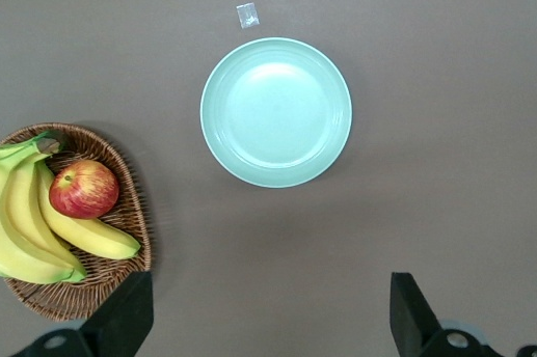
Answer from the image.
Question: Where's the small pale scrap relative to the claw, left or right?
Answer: left

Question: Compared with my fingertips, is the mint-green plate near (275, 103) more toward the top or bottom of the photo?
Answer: top

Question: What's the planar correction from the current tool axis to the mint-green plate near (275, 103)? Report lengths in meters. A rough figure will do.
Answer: 0.02 to the left, 0.06 up

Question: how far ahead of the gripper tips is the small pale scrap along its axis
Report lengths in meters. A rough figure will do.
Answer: 0.39

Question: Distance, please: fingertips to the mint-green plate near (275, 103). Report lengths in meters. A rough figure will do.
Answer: 0.39

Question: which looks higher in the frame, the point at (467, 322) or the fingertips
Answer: the fingertips

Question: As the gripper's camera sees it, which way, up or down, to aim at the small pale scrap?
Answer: up

